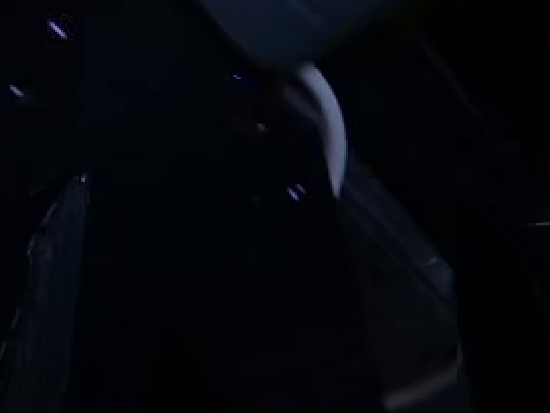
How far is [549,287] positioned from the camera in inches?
3.25

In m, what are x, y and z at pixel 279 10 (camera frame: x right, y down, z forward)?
(0.002, -0.082, 0.332)

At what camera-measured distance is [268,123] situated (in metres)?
0.33

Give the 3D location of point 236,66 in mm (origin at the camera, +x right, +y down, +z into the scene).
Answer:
(-17, -61, 344)

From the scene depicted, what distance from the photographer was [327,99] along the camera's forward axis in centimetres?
42.5

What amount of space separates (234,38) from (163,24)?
48mm

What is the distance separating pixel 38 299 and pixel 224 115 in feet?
0.76

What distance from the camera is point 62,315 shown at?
0.09 m

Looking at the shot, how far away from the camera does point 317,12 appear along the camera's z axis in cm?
33.7

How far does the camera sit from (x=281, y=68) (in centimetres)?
37.0

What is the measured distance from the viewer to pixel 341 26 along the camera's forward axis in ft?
1.14

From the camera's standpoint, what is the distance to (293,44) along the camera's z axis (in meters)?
0.35

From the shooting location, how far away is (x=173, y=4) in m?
0.32

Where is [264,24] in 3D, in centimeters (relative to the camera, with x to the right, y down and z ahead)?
(-0.5, -7.8, 33.7)
